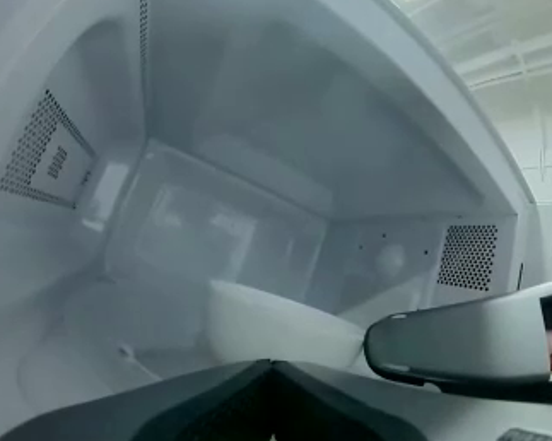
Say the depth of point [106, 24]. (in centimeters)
Approx. 8.1 cm
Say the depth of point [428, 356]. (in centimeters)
Approx. 7.6 cm
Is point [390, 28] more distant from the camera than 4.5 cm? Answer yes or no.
Yes
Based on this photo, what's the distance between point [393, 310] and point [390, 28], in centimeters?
Approx. 22.9 cm
